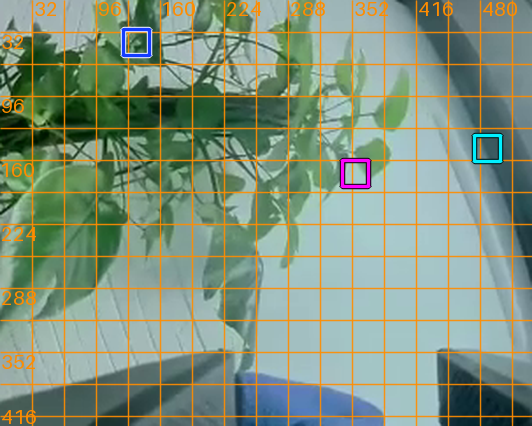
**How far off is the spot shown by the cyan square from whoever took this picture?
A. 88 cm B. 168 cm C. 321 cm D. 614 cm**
B.

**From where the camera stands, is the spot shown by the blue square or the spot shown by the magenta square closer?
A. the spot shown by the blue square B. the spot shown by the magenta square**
A.

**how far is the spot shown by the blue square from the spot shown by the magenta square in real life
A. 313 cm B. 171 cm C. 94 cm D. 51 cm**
C.

